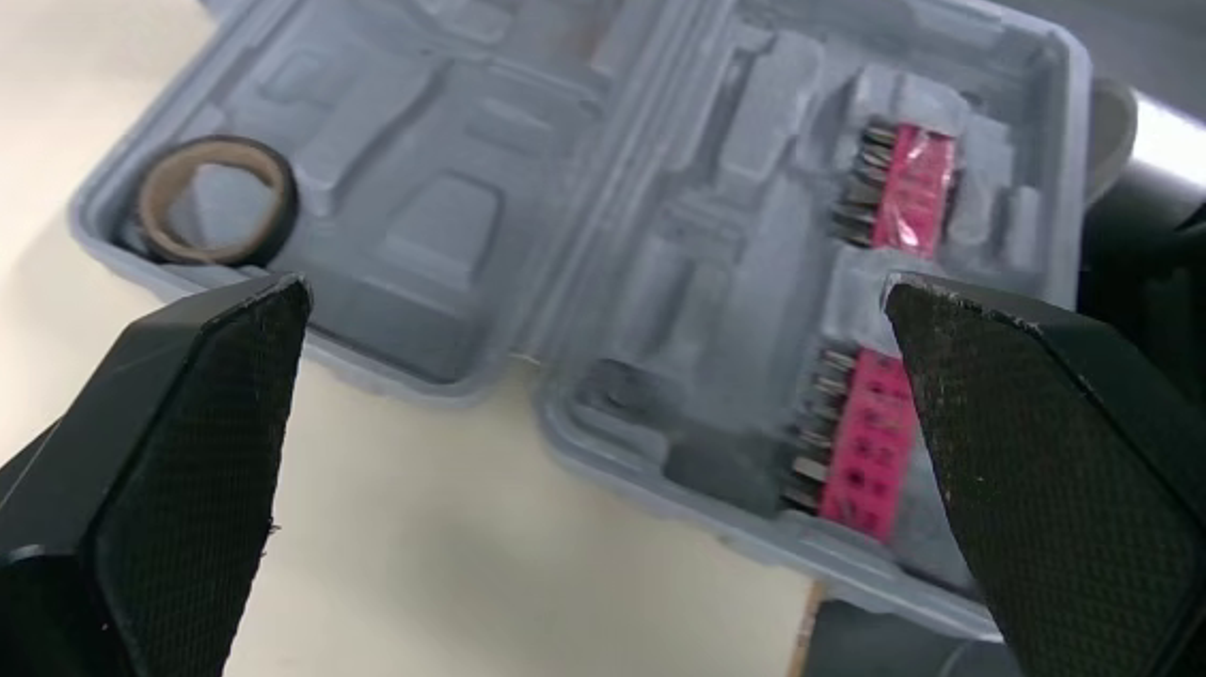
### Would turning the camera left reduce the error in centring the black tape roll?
yes

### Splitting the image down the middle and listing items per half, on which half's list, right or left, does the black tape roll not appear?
right

